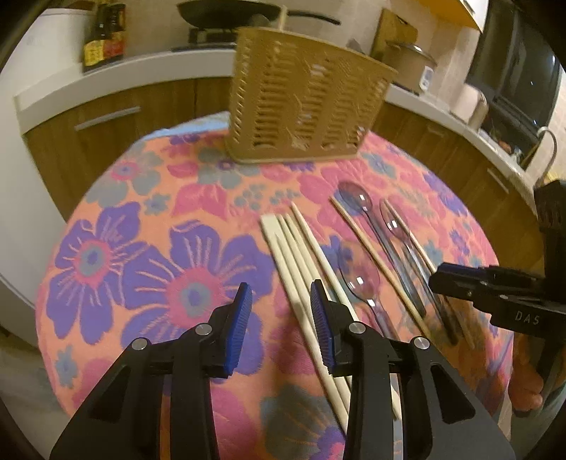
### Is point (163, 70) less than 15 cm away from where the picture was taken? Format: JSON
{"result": false}

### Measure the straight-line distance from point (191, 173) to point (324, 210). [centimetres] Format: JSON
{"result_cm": 13.7}

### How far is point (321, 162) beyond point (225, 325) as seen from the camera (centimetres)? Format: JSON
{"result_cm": 17.9}

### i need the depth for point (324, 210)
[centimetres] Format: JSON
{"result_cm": 20.4}

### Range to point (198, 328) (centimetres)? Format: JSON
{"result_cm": 7.6}

